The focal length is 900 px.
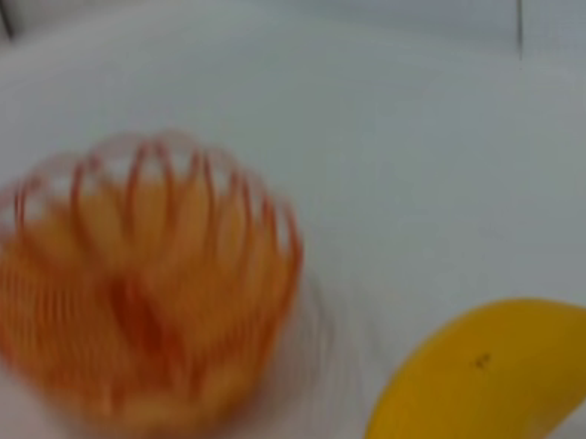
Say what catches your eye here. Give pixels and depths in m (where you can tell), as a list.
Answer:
- banana (484, 411)
- basket (129, 291): 0.379 m

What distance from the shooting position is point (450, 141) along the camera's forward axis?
0.47 meters

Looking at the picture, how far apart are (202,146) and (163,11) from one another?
31.3cm

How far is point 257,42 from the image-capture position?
2.164ft

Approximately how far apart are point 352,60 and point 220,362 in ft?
1.11

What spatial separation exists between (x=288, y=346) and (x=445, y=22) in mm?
329

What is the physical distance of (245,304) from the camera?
0.35 metres

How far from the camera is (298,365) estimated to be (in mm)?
331

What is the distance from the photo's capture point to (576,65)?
523 millimetres

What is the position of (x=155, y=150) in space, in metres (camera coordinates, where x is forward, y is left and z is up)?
(0.514, 0.080, 0.040)

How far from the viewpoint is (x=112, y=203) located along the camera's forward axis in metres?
0.41

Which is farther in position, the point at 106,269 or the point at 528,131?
the point at 528,131

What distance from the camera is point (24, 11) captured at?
1733 millimetres

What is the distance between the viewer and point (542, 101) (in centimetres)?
49.0

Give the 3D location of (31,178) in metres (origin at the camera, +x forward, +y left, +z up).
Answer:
(0.513, 0.151, 0.024)

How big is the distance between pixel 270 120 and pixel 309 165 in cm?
6.9

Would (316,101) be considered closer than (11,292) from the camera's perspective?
No

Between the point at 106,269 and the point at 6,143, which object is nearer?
the point at 106,269
